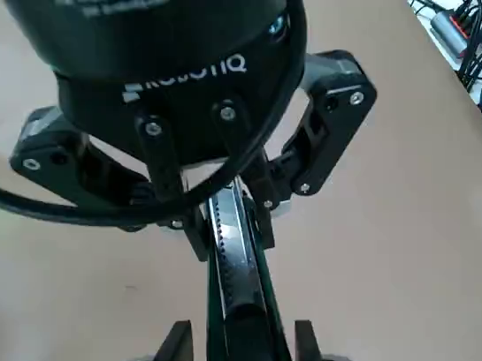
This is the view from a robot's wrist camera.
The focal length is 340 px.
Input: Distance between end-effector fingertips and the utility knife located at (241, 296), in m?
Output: about 0.030 m
